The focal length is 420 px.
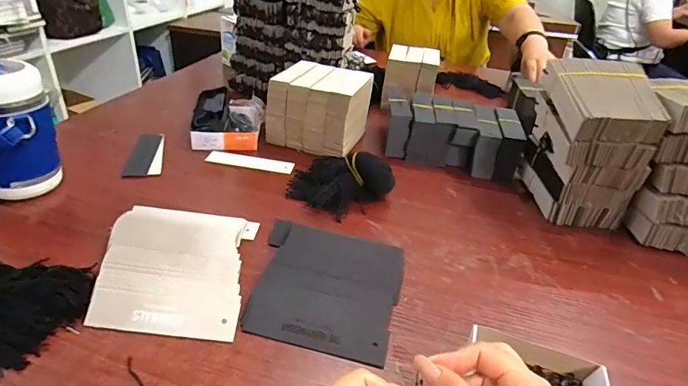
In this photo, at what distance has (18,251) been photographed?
0.429 m

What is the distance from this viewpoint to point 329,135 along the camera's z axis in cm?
65.6

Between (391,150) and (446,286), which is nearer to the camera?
(446,286)

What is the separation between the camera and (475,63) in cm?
144.2

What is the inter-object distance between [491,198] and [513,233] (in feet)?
0.270

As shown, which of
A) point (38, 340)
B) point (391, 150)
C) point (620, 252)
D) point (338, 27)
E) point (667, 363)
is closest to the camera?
point (38, 340)

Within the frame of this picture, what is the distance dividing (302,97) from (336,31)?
19.8cm

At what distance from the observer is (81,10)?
1592mm

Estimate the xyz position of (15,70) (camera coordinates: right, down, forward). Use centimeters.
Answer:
(-34.7, -13.0, 44.7)

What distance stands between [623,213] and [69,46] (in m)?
1.935

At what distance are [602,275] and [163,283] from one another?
1.533ft

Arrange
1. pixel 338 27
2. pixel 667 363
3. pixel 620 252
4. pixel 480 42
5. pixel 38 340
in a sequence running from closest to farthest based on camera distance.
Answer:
pixel 38 340 → pixel 667 363 → pixel 620 252 → pixel 338 27 → pixel 480 42

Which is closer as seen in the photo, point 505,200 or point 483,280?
point 483,280

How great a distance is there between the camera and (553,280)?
46.3 centimetres

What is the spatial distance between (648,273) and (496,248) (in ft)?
0.588

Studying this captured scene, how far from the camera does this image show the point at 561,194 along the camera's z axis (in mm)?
544

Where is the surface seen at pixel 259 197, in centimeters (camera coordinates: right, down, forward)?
(-11.1, 0.6, 55.3)

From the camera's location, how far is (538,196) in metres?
0.607

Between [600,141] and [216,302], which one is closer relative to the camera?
[216,302]

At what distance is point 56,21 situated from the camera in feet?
4.980

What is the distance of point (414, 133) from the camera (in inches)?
26.03

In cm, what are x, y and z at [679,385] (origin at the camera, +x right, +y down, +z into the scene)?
(28.5, 16.4, 36.0)

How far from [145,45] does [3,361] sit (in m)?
2.246
